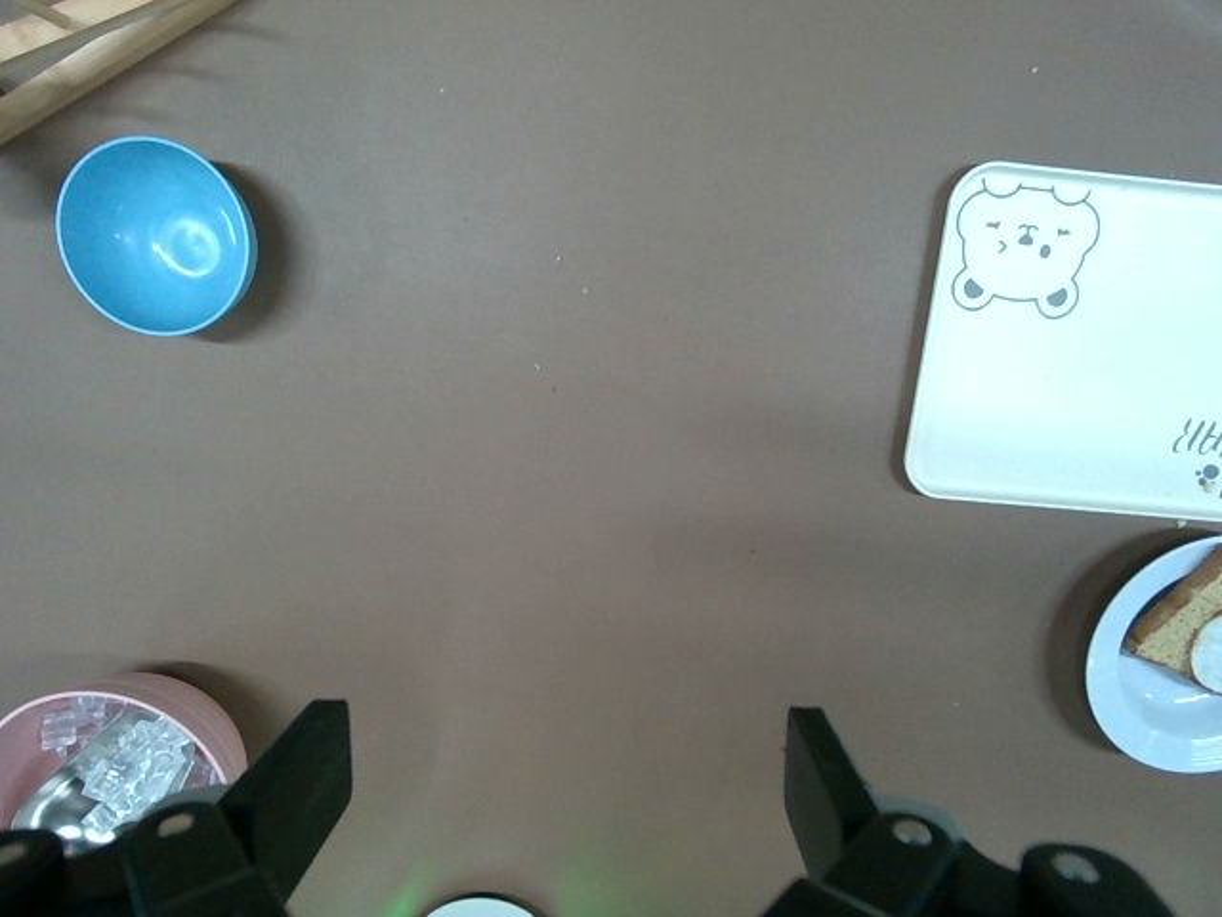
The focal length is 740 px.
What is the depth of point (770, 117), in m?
0.561
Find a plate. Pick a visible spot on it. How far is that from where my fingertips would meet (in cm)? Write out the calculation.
Where the fingertips would meet: at (570, 746), depth ≈ 16.4 cm
Plate: at (1066, 396), depth ≈ 60.9 cm
Ahead = object depth - fingertip depth = 60.9 - 16.4 = 44.5 cm
Right of the fingertips ≈ 38.3 cm
Down from the fingertips ≈ -12.1 cm
Straight-line distance = √(ahead² + right² + down²) = √(44.5² + 38.3² + (-12.1)²) = 59.9 cm
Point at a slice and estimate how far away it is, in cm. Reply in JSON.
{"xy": [1159, 639], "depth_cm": 62.2}
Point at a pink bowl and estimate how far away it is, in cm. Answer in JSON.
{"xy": [180, 702], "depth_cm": 58.8}
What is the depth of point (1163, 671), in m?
0.648
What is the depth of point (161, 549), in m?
0.618
